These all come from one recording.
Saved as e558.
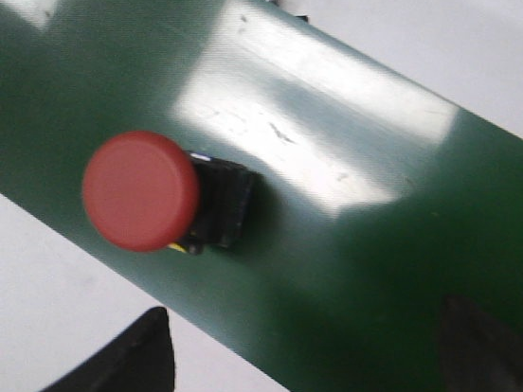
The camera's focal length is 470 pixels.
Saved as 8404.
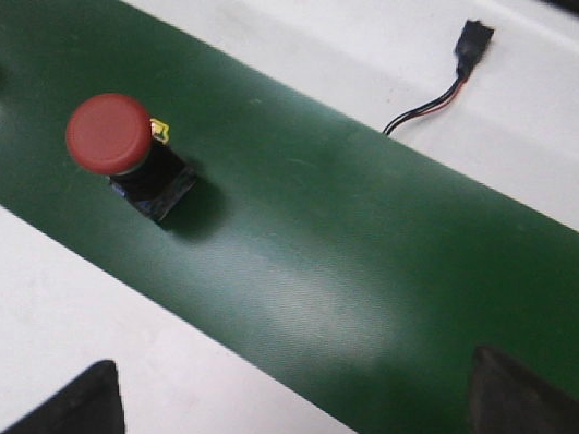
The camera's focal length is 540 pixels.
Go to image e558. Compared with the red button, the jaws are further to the right in the image.
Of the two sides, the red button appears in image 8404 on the left.
